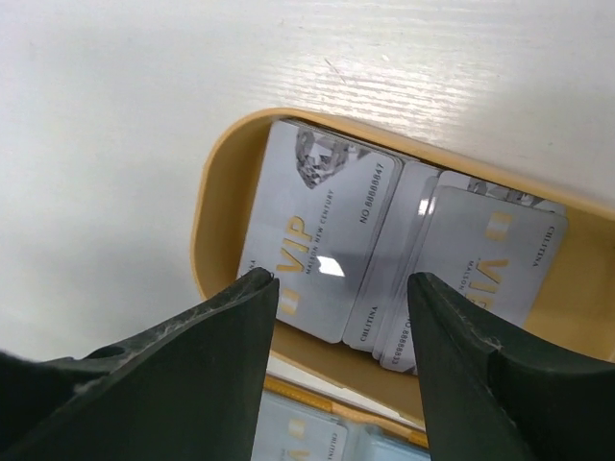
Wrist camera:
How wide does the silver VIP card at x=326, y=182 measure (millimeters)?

about 56 mm

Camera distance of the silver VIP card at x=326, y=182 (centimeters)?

about 17.0 cm

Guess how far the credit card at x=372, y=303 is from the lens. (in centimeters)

about 17.7 cm

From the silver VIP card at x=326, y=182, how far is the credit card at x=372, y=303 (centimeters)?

about 5.5 cm

